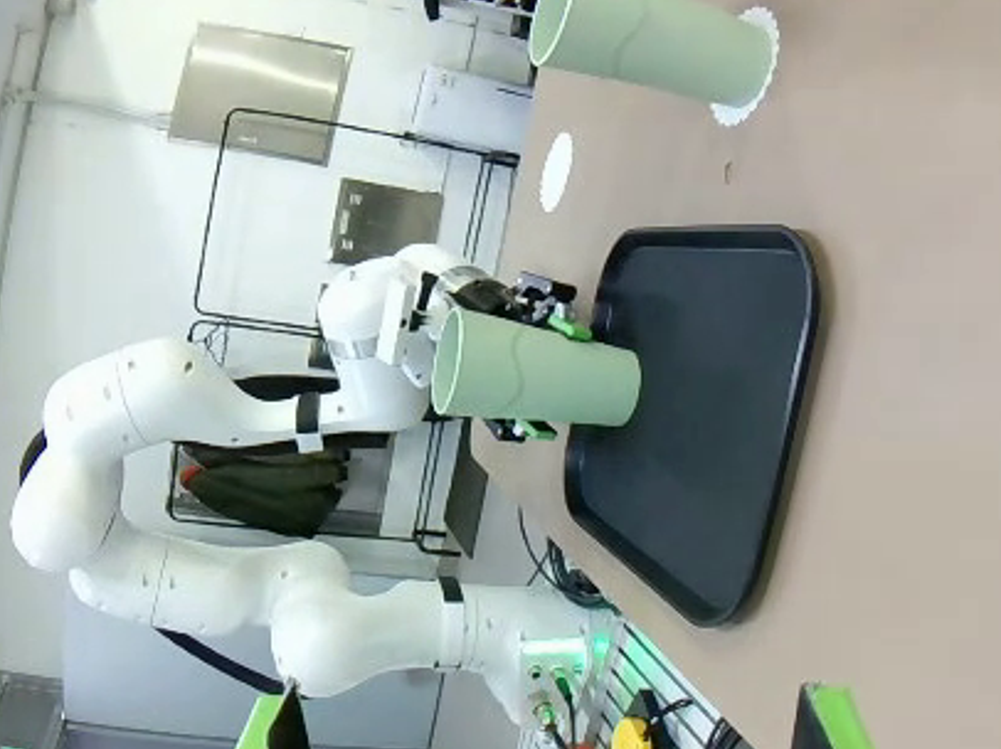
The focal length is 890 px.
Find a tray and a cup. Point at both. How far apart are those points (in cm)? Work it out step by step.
Tray: at (676, 491), depth ≈ 65.2 cm
Cup: at (610, 23), depth ≈ 53.3 cm
Offset in the image plane ≈ 31.4 cm
Depth offset = 65.2 - 53.3 = 11.9 cm
Total distance = √(offset in the image plane² + depth offset²) = √(31.4² + 11.9²) = 33.6 cm
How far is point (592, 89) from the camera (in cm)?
91.9
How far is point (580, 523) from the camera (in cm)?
78.3
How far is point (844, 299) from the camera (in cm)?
48.5
